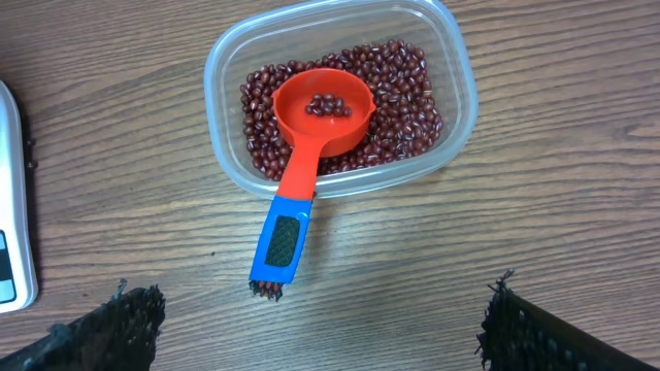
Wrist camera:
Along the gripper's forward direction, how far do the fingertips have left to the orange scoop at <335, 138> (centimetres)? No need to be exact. Estimated 12 centimetres.
